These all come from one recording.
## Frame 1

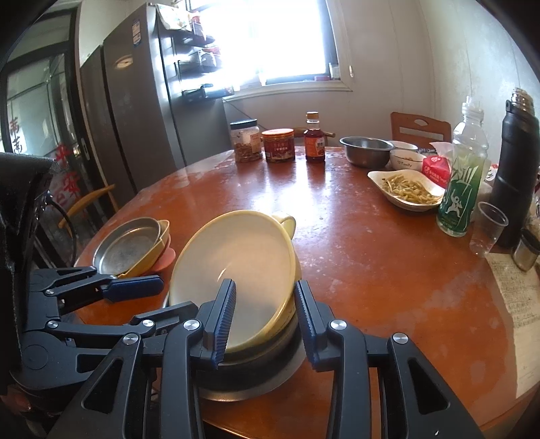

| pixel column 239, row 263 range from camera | 6.9 in |
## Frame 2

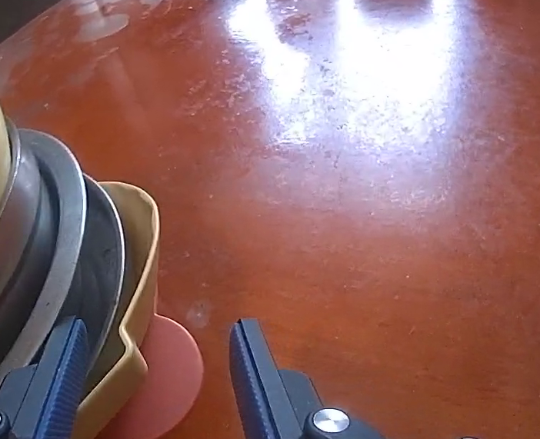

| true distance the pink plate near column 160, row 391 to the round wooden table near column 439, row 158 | 6.5 in |
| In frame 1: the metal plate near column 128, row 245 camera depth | 12.0 in |
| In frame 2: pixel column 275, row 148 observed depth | 9.7 in |
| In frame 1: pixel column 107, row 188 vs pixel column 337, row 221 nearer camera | pixel column 337, row 221 |
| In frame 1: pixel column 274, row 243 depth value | 6.3 in |
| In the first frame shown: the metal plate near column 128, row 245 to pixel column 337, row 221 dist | 14.2 in |
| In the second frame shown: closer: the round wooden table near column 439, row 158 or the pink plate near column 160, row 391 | the pink plate |
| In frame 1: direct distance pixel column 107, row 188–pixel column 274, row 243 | 55.7 in |
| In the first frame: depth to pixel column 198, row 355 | 2.5 in |
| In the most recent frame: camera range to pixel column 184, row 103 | 11.5 in |
